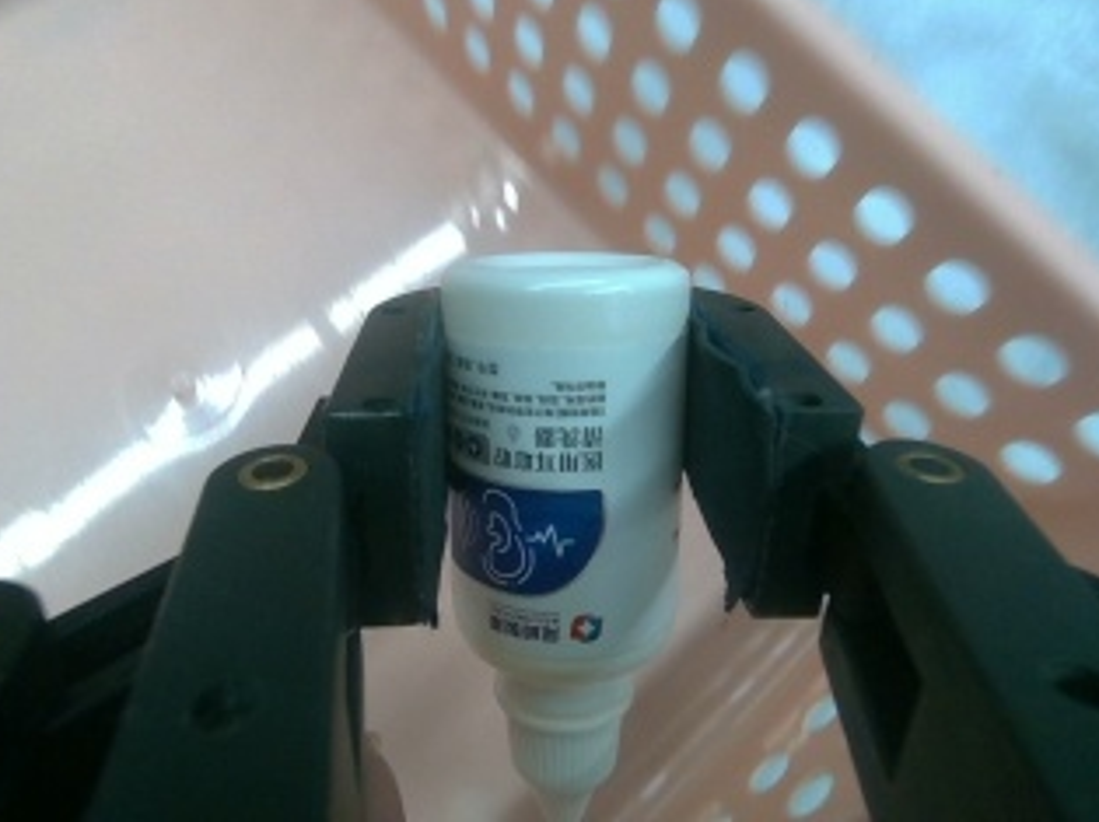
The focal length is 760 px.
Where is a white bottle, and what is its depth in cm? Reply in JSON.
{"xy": [565, 323], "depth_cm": 8.2}
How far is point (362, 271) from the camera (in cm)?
17.8
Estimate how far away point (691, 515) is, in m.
0.169
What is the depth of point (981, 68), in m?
0.208
